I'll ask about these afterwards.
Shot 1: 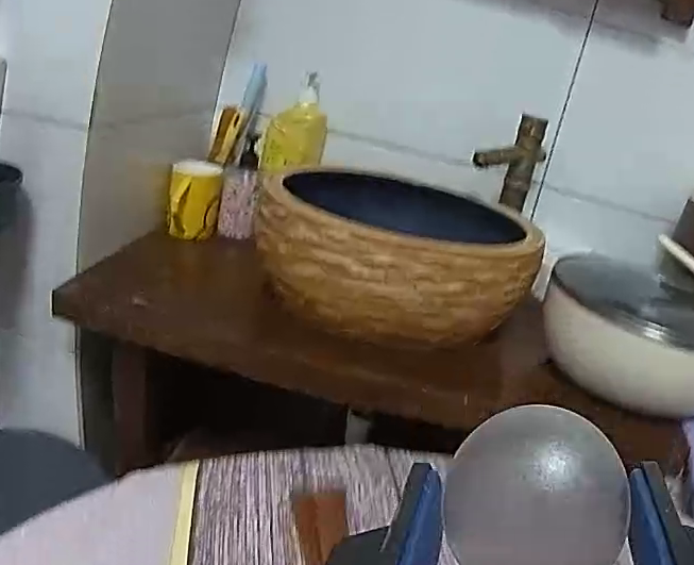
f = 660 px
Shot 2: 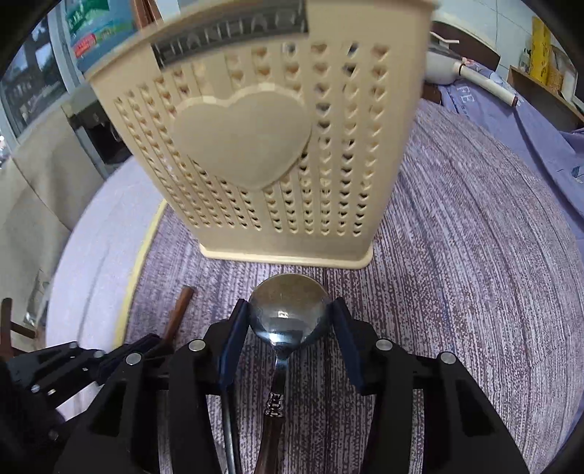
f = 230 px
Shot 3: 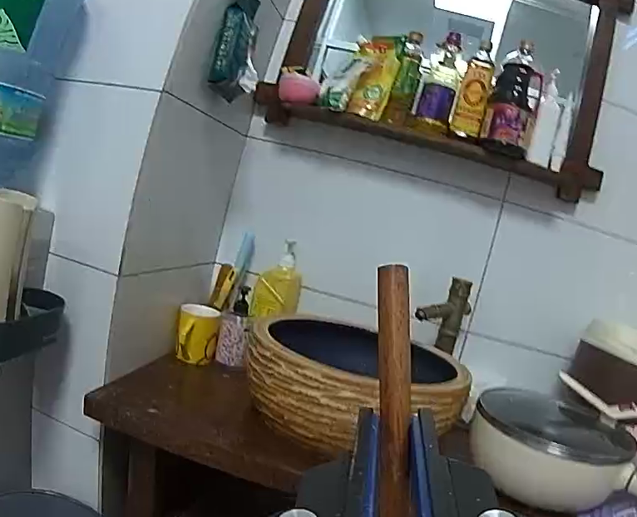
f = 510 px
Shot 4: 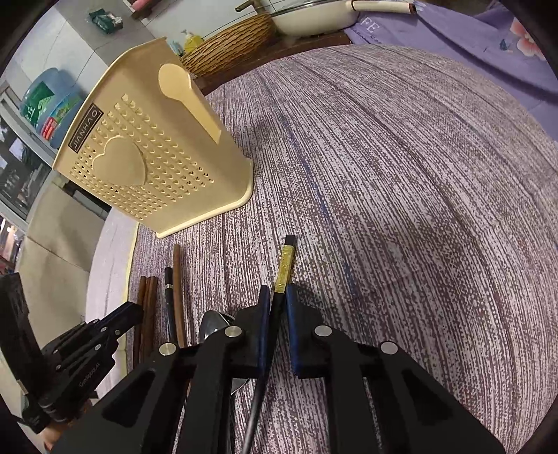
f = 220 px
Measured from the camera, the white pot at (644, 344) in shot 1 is 65.7cm away.
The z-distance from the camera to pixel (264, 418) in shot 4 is 9.6cm.
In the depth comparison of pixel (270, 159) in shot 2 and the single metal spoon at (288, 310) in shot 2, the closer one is pixel (270, 159) in shot 2.
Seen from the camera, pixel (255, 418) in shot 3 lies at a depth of 81.8cm.
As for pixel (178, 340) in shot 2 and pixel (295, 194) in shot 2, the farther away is pixel (178, 340) in shot 2.
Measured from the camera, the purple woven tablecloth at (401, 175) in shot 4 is 13.2cm away.
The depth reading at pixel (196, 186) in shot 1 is 99.6cm.
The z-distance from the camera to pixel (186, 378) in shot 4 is 6.0cm.
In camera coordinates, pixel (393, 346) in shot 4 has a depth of 6.2cm.
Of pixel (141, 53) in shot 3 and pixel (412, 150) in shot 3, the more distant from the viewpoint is pixel (412, 150) in shot 3.
